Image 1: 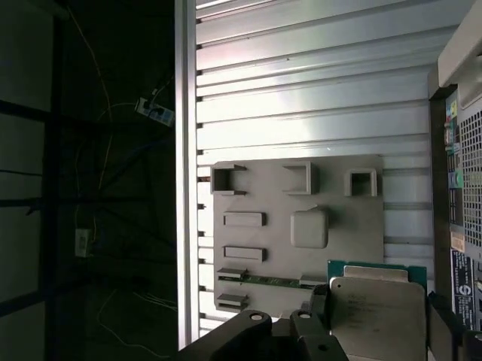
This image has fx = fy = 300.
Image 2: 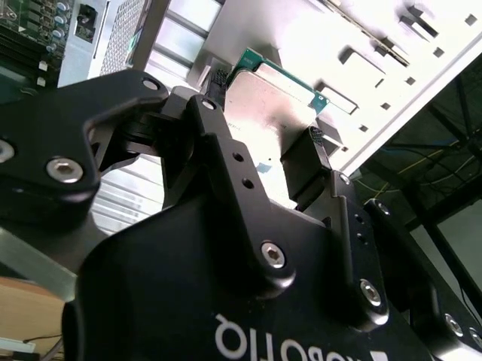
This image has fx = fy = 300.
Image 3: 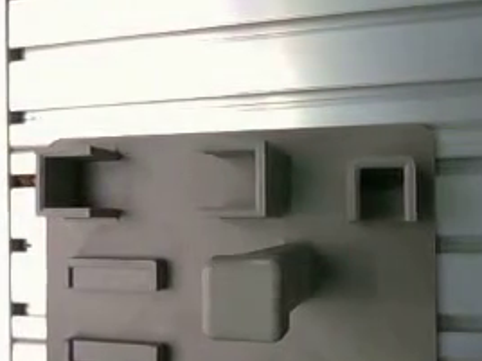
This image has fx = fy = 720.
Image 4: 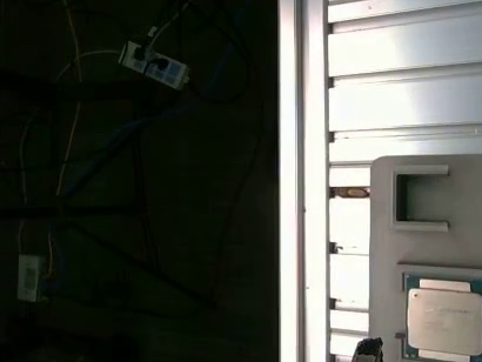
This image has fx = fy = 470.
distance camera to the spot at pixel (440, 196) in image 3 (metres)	0.349
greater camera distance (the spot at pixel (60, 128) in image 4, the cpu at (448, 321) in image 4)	spot at pixel (60, 128) in image 4
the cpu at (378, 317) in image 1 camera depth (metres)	0.147
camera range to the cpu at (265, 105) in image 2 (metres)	0.147
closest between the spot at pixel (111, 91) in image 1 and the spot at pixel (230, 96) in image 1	spot at pixel (230, 96) in image 1
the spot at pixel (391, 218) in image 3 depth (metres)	0.346
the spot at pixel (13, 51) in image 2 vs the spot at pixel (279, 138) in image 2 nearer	spot at pixel (279, 138) in image 2
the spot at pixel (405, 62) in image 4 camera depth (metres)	0.303
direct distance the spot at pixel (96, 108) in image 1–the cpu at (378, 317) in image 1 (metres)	1.646
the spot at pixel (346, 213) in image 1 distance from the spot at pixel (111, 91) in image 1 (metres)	1.448
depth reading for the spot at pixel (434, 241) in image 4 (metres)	0.292
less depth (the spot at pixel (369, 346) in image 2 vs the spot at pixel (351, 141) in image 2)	spot at pixel (369, 346) in image 2
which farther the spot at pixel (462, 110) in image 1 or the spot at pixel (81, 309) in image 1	spot at pixel (81, 309) in image 1
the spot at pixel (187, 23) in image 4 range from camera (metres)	1.207
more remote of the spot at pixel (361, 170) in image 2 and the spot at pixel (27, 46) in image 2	spot at pixel (361, 170) in image 2
